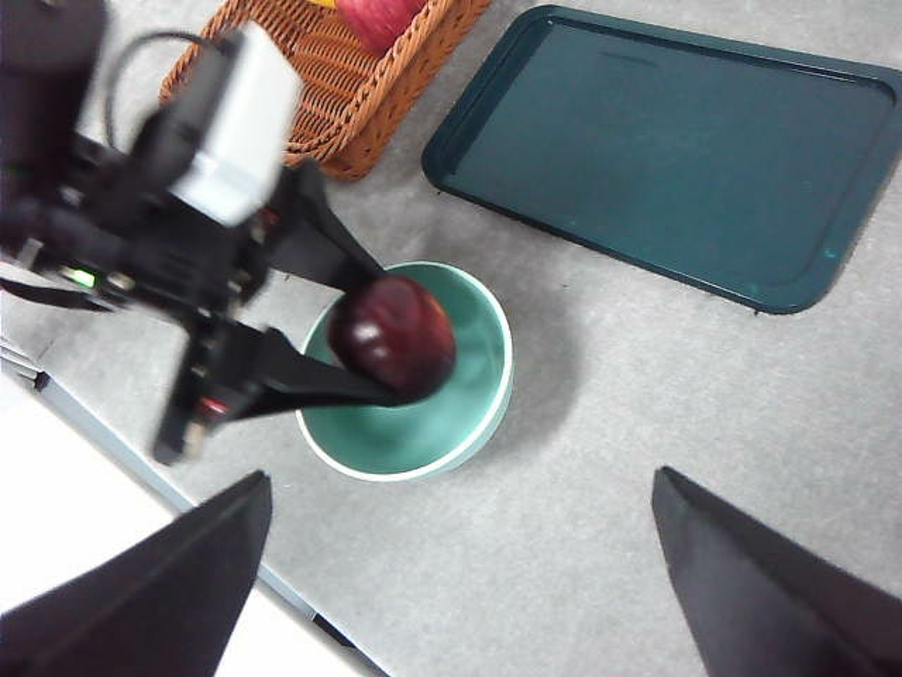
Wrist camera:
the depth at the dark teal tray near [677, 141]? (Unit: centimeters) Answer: 38.6 centimeters
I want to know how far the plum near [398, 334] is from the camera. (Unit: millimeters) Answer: 287 millimeters
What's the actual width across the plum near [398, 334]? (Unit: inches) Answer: 2.4 inches
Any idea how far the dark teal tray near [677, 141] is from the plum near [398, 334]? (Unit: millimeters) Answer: 221 millimeters
